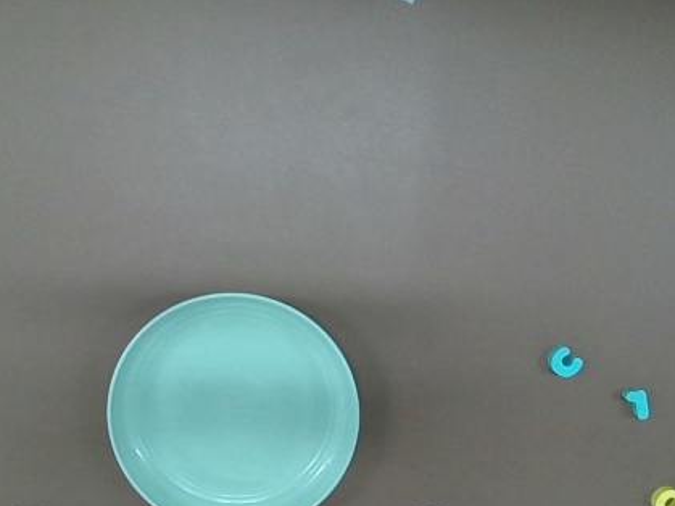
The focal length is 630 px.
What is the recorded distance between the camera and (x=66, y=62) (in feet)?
1.542

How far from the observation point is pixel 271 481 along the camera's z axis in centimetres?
50.2

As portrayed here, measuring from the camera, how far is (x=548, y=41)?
50.0 cm

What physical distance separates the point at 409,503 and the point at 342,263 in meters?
0.211

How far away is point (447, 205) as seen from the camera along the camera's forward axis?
0.504m

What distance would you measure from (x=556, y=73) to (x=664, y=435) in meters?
0.307

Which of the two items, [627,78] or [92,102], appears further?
[627,78]

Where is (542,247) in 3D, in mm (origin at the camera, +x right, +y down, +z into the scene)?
(160, -4, 512)

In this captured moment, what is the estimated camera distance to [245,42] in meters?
0.481

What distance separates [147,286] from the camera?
489 millimetres

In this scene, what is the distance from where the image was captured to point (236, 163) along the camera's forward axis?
48.7 centimetres

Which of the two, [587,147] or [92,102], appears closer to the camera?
[92,102]

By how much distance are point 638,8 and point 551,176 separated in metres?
0.138

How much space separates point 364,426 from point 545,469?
0.155m

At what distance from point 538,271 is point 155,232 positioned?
30.6 cm

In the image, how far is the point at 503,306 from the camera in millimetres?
513

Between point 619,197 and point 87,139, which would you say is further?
point 619,197

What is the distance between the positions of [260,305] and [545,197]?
23.9 centimetres

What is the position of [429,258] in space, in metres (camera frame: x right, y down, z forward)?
(0.071, 0.005, 0.506)

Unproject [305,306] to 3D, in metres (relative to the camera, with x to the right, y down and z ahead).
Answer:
(-0.027, 0.044, 0.501)

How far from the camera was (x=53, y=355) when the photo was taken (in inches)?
19.17
